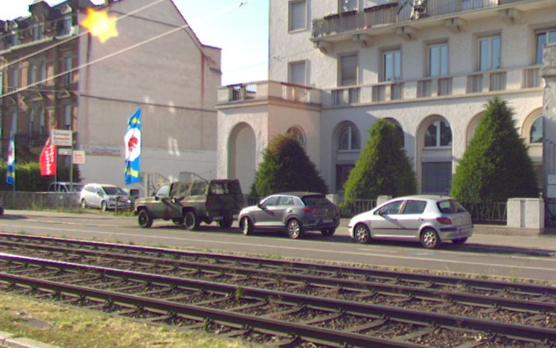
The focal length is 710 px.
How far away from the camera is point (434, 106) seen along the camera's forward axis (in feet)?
108

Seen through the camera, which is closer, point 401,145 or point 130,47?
point 401,145

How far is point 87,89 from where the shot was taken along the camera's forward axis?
56.6m

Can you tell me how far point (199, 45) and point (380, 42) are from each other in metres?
31.6

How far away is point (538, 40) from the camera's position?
30143mm

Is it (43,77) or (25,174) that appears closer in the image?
(25,174)

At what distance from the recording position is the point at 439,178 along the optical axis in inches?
1300

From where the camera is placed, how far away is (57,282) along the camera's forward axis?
1147 cm

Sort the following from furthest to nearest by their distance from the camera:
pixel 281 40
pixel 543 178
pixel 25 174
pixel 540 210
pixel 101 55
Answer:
pixel 101 55 → pixel 25 174 → pixel 281 40 → pixel 543 178 → pixel 540 210

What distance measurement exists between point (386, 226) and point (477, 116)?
475 inches

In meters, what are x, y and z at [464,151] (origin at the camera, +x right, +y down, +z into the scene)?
(8.60, -0.98, 31.85)

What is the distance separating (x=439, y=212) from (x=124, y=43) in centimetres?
4351

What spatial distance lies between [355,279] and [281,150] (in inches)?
851

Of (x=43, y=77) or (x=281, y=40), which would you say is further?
(x=43, y=77)

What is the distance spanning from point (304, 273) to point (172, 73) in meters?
51.1

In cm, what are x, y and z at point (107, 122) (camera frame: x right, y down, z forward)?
(-1327, -396, 5778)

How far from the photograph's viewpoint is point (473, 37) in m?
31.7

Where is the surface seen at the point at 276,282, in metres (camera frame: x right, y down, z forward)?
(0.01, 1.68, 11.41)

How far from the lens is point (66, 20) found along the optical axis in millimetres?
57658

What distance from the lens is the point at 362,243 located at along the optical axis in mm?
22313

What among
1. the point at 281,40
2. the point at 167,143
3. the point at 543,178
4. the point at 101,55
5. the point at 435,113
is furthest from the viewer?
the point at 167,143

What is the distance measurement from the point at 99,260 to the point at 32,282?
13.6ft

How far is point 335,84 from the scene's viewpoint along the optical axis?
37.6m
